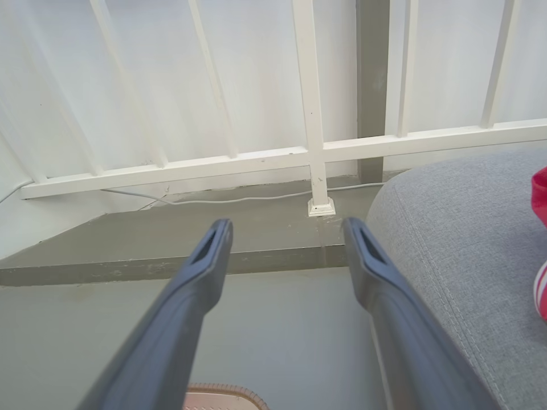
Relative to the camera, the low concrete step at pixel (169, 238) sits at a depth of 31 inches.
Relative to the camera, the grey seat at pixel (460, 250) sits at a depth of 10 inches.
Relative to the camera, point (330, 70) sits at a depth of 31 inches.
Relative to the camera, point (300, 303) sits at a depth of 24 inches.
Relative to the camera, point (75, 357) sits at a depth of 24 inches.
